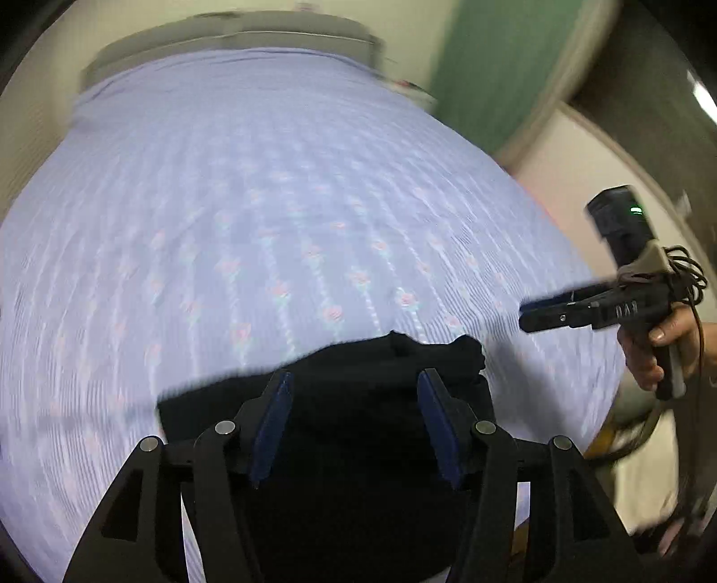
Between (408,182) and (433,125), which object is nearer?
(408,182)

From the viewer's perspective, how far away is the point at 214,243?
312 mm

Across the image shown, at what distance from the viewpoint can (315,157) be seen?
480 millimetres

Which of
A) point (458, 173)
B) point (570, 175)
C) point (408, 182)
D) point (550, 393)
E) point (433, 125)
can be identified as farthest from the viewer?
point (570, 175)

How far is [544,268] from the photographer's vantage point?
47.3cm

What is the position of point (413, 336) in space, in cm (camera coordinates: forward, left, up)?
(30.8, -6.7, -3.8)

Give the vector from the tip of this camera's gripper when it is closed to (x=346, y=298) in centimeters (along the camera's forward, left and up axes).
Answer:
(18.4, 0.9, 3.9)

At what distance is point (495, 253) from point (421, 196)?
17.4 centimetres

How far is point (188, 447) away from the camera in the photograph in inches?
2.63

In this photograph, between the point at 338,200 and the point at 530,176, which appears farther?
the point at 530,176

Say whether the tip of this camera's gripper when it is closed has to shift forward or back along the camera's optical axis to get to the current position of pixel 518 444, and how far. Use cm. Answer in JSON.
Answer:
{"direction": "back", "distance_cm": 6.3}

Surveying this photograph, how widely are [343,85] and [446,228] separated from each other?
0.927m

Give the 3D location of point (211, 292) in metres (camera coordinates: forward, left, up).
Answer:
(0.276, 0.158, 0.011)

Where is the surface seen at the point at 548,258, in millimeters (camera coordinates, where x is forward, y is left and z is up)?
(503, -433, 97)

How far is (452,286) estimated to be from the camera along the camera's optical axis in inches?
14.45

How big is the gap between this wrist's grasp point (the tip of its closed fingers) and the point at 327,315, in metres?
0.170

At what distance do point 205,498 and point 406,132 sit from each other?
883mm

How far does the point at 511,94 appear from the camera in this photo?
3.530 ft

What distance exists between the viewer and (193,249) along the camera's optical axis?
30.0 cm

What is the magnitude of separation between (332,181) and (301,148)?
0.450 ft

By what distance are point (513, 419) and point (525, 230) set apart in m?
0.455

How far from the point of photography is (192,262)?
29.1 centimetres

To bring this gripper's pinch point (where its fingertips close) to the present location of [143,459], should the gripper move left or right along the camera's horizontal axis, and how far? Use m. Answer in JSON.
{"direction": "left", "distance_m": 0.063}

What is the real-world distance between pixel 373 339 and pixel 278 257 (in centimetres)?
14.9

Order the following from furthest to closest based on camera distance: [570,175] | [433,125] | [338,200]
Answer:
1. [570,175]
2. [433,125]
3. [338,200]

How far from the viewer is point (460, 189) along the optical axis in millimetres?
551

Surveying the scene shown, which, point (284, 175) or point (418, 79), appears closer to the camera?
point (284, 175)
